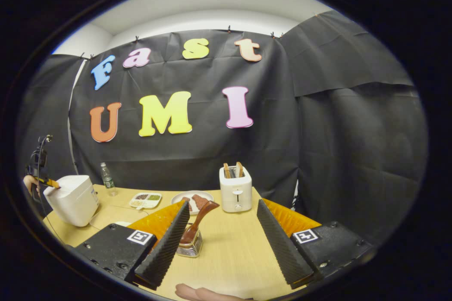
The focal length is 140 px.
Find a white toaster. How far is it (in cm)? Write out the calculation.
Pixel: (234, 186)
Opposite edges: (220, 190), (251, 189)
Size in pixels = √((251 − 220)² + (190 − 189)²) = 31 px
Real size ≈ 11.9 cm
Depth = focal length × real size / size in pixels = 140 × 11.9 / 31 = 53.7 cm
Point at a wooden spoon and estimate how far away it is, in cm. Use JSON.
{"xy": [211, 205], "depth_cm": 32.6}
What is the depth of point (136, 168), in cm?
78.4
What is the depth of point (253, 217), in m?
0.466
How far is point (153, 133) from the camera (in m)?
0.806
